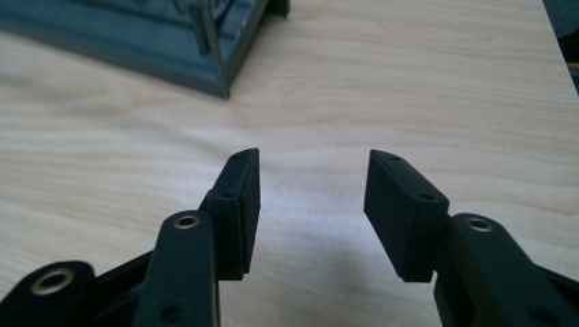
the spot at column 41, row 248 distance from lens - 12.9 centimetres
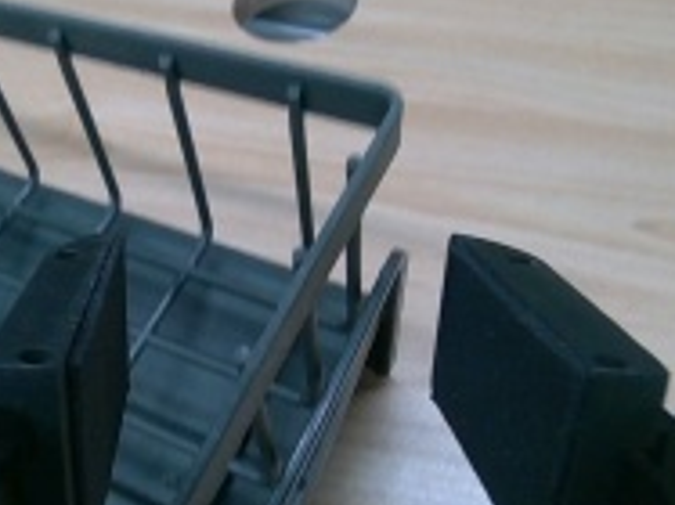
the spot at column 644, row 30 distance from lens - 29.2 centimetres
